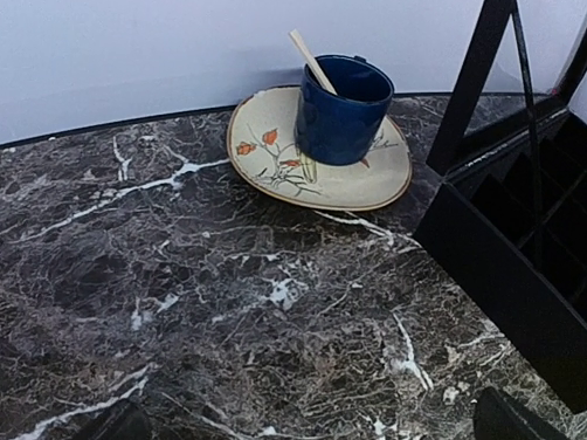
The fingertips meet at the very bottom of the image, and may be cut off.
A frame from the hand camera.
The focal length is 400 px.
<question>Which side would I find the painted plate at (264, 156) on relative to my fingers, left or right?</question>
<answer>left</answer>
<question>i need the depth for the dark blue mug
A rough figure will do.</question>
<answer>37 cm</answer>
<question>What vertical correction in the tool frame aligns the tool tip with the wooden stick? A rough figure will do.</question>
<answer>9 cm up</answer>
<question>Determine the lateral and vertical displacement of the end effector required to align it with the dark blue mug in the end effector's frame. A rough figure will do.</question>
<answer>3 cm to the right / 1 cm up</answer>
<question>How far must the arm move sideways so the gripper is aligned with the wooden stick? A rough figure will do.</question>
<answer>1 cm to the left</answer>
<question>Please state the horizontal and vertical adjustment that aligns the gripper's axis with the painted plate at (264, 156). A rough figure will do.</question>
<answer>4 cm to the left / 3 cm down</answer>
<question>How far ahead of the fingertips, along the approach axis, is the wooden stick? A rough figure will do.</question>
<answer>33 cm</answer>
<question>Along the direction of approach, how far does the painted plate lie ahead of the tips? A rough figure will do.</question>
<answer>33 cm</answer>
